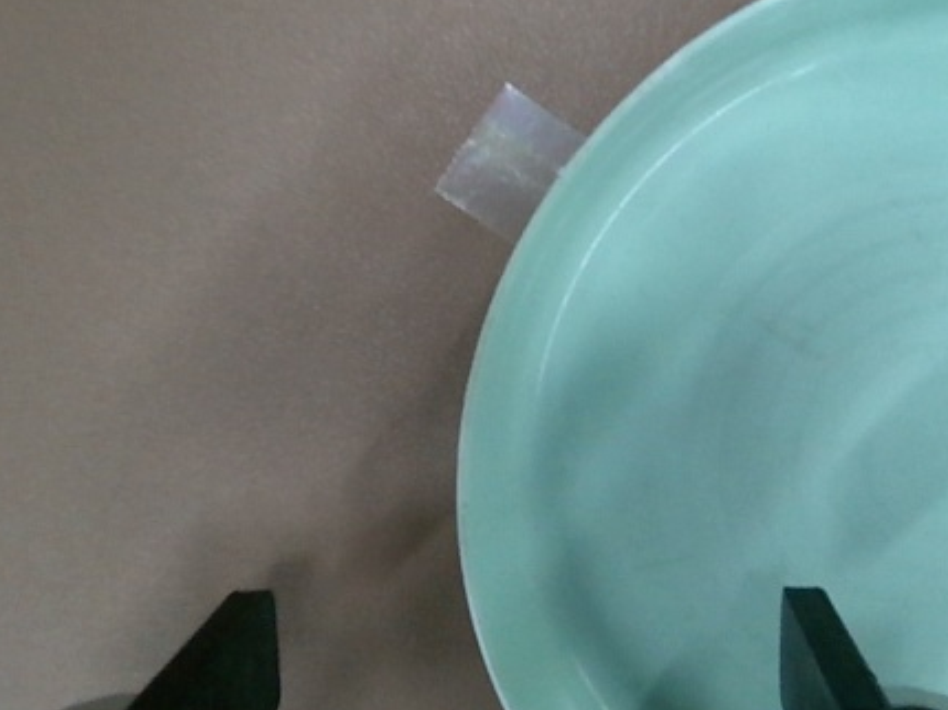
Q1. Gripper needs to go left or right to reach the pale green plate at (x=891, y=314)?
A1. For the pale green plate at (x=891, y=314), it's right.

